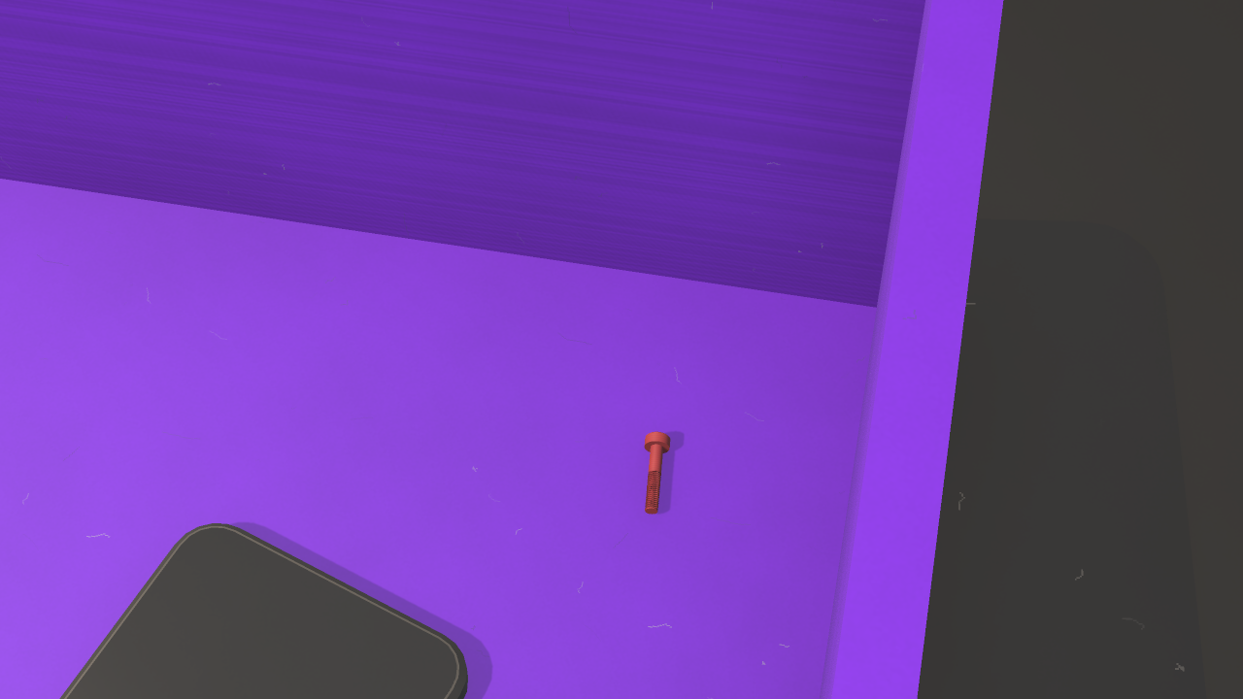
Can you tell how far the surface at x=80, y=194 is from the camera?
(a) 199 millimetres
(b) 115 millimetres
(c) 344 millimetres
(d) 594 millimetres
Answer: (d) 594 millimetres
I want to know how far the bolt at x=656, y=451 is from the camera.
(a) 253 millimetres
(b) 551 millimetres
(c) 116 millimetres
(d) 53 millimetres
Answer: (b) 551 millimetres
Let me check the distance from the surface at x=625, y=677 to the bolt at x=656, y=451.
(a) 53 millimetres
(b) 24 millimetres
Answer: (a) 53 millimetres
